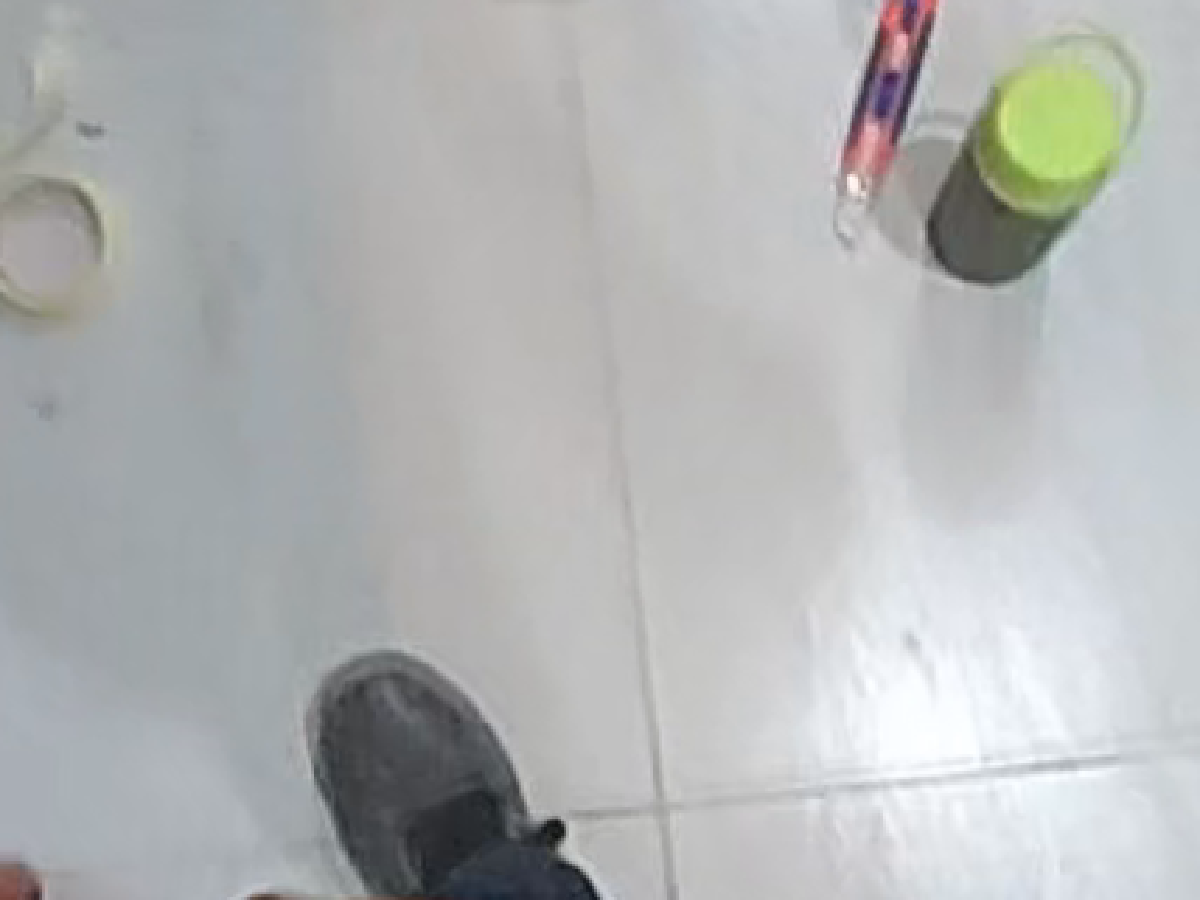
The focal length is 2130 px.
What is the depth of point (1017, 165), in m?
1.26
